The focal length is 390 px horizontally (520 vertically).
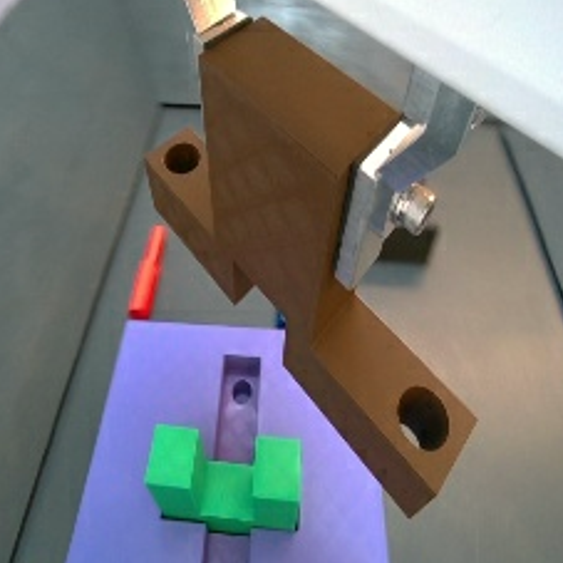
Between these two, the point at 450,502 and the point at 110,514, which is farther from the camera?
the point at 450,502

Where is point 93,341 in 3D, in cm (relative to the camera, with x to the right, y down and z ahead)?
(-20.9, 5.0, 42.0)

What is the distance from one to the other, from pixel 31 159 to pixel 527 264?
1.933ft

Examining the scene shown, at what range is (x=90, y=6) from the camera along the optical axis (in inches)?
21.59

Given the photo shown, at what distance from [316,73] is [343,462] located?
0.241 m

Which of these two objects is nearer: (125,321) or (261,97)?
(261,97)

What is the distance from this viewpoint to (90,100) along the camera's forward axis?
0.505 metres

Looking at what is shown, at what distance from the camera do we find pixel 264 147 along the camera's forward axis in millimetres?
133

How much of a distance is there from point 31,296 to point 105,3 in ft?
1.275

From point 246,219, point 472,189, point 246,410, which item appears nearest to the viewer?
point 246,219

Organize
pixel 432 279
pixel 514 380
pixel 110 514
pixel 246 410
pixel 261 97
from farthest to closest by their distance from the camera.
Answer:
pixel 432 279 > pixel 514 380 > pixel 246 410 > pixel 110 514 > pixel 261 97

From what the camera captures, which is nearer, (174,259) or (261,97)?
(261,97)

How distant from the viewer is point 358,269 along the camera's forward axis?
0.139 metres

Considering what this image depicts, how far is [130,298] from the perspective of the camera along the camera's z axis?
17.64 inches

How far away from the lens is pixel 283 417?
1.071 ft

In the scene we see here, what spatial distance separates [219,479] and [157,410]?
0.075 meters

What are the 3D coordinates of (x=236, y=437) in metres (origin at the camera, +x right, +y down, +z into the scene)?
(-0.039, 0.102, 0.339)

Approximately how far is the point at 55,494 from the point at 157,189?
25.7cm

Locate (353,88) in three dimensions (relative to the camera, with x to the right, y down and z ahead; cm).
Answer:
(2.5, -5.0, 13.3)

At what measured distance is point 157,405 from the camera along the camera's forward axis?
329mm

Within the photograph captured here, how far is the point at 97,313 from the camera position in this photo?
437 millimetres

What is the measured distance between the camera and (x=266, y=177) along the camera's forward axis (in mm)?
139

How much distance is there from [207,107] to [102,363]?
0.327m
